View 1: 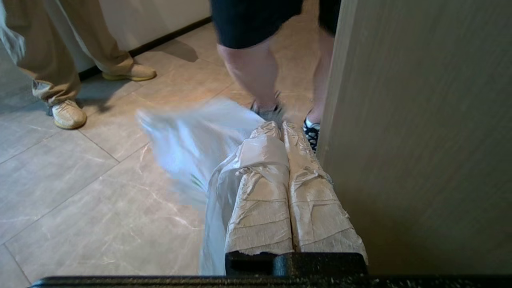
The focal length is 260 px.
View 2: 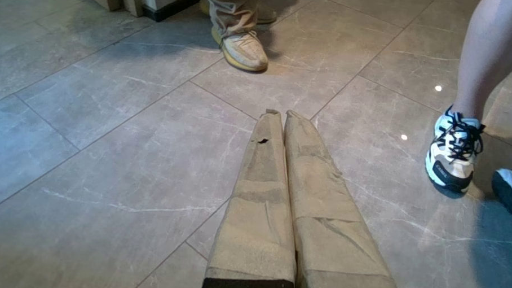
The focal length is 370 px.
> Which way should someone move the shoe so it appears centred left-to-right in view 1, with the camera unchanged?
right
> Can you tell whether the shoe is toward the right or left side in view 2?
right
